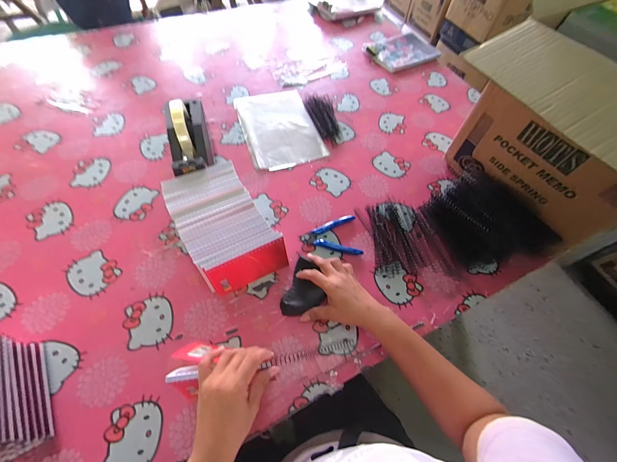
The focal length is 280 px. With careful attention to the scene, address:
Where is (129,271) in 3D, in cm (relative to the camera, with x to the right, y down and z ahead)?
(-31.7, 7.1, 48.9)

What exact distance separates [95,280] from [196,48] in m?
0.76

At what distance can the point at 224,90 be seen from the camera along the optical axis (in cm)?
76.2

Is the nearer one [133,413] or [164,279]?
[133,413]

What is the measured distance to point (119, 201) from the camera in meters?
0.56

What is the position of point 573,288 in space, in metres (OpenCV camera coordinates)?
(1.337, 0.289, 1.391)

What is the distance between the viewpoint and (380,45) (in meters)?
0.90

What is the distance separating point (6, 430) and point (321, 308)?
1.327ft

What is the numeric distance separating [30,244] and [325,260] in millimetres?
537

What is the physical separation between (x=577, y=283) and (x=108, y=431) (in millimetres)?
1911

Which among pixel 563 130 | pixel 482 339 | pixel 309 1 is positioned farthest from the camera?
pixel 482 339

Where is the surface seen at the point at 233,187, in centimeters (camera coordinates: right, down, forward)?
(-13.5, -7.8, 49.7)

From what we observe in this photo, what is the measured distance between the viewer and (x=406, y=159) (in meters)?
0.66

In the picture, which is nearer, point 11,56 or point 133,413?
point 133,413

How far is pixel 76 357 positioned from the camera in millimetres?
420

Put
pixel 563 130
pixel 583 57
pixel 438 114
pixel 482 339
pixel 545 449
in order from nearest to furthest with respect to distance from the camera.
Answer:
1. pixel 545 449
2. pixel 563 130
3. pixel 583 57
4. pixel 438 114
5. pixel 482 339

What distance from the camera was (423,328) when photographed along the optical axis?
0.47 metres

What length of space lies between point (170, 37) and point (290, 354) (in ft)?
3.33

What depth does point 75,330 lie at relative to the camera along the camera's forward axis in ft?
1.44

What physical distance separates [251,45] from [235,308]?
33.25 inches

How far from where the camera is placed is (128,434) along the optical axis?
377 mm

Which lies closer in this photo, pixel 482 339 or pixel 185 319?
pixel 185 319

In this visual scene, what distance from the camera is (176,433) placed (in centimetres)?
38.2
